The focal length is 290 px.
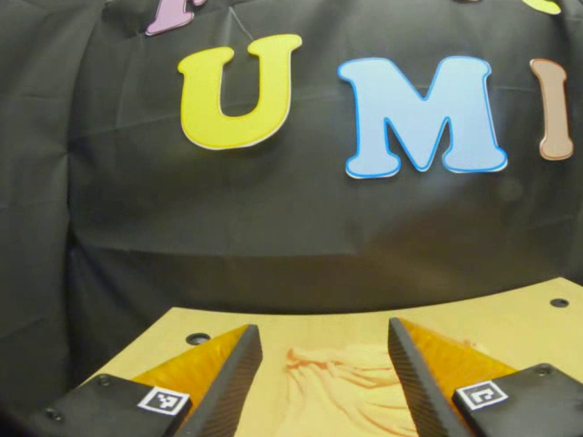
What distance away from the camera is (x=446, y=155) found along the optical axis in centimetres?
56.6

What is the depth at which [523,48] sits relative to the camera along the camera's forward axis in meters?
0.457

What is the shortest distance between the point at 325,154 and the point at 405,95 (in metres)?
0.251

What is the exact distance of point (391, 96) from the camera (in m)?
0.570

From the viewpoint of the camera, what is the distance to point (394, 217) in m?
0.619

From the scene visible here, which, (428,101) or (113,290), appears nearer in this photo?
(428,101)

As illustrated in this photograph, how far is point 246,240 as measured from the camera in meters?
0.688

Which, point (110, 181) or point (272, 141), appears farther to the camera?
point (110, 181)

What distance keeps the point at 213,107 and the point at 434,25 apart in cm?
65.2

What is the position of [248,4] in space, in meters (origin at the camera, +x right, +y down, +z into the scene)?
(-0.157, -0.729, 0.624)

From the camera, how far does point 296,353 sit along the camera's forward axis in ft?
1.640

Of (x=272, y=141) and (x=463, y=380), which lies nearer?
(x=463, y=380)

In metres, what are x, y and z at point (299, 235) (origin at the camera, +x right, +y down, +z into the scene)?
(0.019, 0.046, 0.667)

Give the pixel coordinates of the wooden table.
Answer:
(553, 336)

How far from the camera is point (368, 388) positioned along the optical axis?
37.0cm

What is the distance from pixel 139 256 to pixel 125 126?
17.34 inches

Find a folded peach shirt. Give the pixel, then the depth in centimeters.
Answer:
(342, 406), 33.6 centimeters

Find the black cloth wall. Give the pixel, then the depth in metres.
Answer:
(304, 229), 0.664 metres

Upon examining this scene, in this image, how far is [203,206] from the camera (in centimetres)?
69.6

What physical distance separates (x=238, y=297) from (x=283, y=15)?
0.897 m
